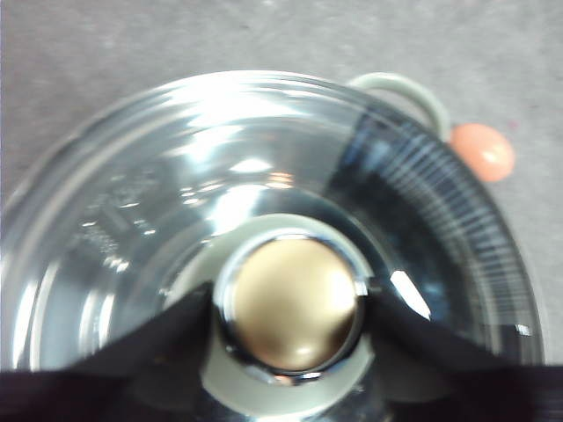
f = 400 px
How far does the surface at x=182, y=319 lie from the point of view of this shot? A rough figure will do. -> 0.10 m.
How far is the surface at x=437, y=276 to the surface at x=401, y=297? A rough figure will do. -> 0.03 m.
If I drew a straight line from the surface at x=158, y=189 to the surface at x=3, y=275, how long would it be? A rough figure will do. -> 0.08 m.
